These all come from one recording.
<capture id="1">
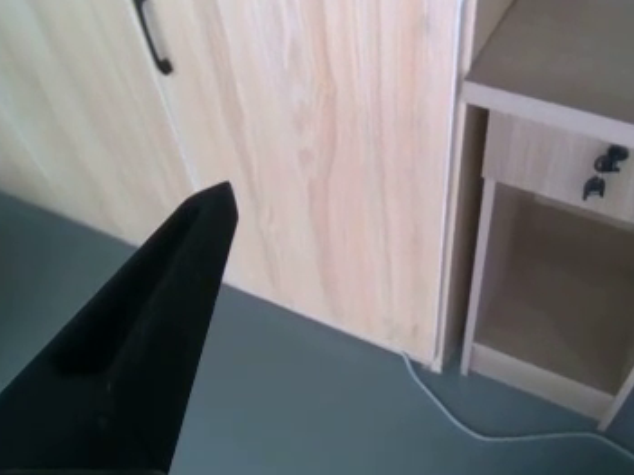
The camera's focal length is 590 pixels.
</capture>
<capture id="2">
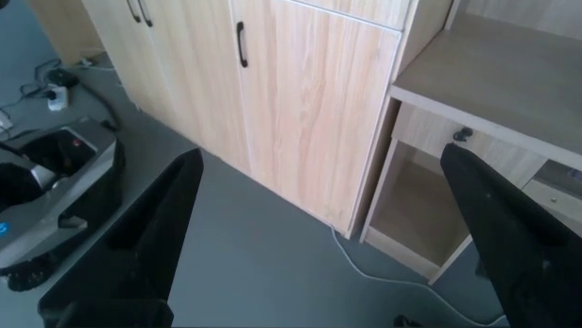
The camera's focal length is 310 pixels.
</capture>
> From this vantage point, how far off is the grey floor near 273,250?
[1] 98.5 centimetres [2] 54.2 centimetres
[1]
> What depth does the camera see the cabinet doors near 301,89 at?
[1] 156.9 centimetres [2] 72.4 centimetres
[2]
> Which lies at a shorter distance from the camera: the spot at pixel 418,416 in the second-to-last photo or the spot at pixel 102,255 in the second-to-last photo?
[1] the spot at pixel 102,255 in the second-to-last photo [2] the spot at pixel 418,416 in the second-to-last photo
[2]
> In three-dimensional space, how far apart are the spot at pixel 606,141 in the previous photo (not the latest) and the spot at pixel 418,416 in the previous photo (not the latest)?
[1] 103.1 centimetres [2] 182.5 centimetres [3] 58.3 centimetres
[3]
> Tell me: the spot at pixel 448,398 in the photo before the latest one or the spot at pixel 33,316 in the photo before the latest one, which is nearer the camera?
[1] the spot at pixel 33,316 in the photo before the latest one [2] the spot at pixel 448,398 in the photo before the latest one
[2]
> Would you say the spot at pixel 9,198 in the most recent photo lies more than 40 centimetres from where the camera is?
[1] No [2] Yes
[2]
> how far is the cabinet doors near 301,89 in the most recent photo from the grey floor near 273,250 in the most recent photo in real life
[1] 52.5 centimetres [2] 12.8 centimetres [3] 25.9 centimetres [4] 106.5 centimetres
[1]
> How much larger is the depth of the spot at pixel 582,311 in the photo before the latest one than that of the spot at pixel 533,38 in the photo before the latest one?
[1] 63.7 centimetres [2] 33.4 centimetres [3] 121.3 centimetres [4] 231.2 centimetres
[2]
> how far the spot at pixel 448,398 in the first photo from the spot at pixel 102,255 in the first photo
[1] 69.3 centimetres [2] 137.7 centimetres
[1]
